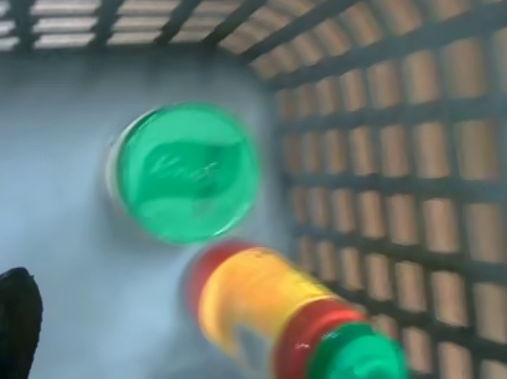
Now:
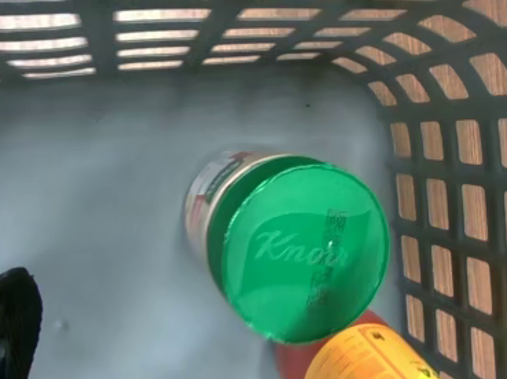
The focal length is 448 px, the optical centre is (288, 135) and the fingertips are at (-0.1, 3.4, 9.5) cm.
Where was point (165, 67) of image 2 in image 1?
[77, 44]
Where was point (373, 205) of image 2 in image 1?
[241, 138]
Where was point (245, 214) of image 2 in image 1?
[138, 142]
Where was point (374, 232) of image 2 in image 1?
[244, 159]
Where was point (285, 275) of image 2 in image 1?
[174, 189]
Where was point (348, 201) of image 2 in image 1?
[220, 133]
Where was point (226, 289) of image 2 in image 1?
[128, 200]
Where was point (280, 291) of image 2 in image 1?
[172, 202]
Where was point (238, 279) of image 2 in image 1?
[135, 190]
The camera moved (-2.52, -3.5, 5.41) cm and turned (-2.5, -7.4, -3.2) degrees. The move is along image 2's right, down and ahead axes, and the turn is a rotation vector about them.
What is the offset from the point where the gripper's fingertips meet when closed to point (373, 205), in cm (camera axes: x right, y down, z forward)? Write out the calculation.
In image 1: (241, 138)
Lens distortion: small
Corrected for the turn = (241, 138) rotated by (2.5, 7.4, 3.2) degrees = (299, 117)
Disparity in y = 117 − 205 = -88 px
Pixels from centre = 117 − 135 = -18 px
Depth = (focal length × move down − pixels from centre × move ahead) / disparity = (448 × (-3.5) − (-18) × 5.41) / (-88) = (-1568 − (-97.38)) / (-88) = -1470.62 / (-88) = 16.7 cm
Right of the camera = (x − centre x) × depth / focal length = (373 − 288) × 16.7 / 448 = 3.2 cm
Down from the camera = (y − centre y) × depth / focal length = (205 − 135) × 16.7 / 448 = 2.6 cm
Offset = (right, down, depth) − fingertips = (3.2, 2.6, 16.7) − (-0.1, 3.4, 9.5) = (3.3, -0.8, 7.2) cm
Between the fingers? no
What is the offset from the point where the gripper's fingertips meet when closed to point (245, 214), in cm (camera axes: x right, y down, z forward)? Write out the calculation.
In image 1: (138, 142)
Lens distortion: small
Corrected for the turn = (138, 142) rotated by (2.5, 7.4, 3.2) degrees = (200, 116)
Disparity in y = 116 − 214 = -98 px
Pixels from centre = 116 − 135 = -19 px
Depth = (focal length × move down − pixels from centre × move ahead) / disparity = (448 × (-3.5) − (-19) × 5.41) / (-98) = (-1568 − (-102.79)) / (-98) = -1465.21 / (-98) = 15.0 cm
Right of the camera = (x − centre x) × depth / focal length = (245 − 288) × 15.0 / 448 = -1.4 cm
Down from the camera = (y − centre y) × depth / focal length = (214 − 135) × 15.0 / 448 = 2.6 cm
Offset = (right, down, depth) − fingertips = (-1.4, 2.6, 15.0) − (-0.1, 3.4, 9.5) = (-1.3, -0.8, 5.5) cm
Between the fingers? no
